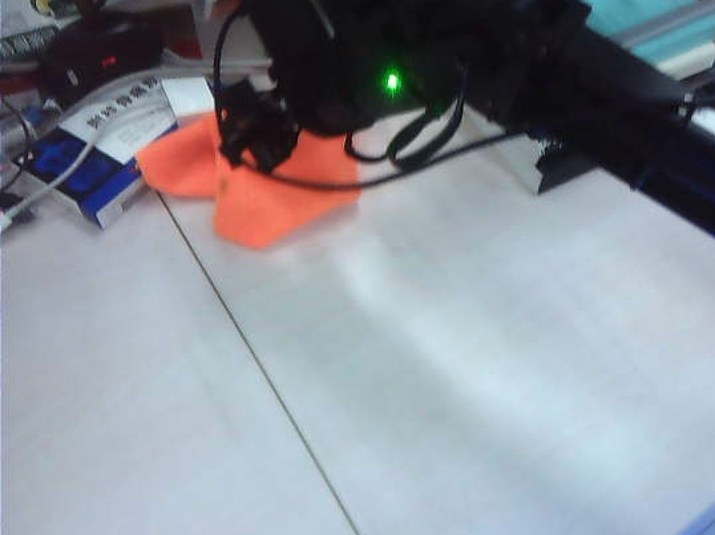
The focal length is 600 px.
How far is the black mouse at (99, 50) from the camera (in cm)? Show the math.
True size ~ 11.0 cm
Endpoints: (41, 77), (155, 25)
Size in pixels = sqrt((155 - 41)**2 + (77 - 25)**2) = 125 px
Depth = focal length * true size / size in pixels = 600 * 11.0 / 125 = 52.8 cm
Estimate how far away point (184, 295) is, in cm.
50.9
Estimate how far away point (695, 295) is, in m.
0.594
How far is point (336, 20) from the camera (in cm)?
33.7
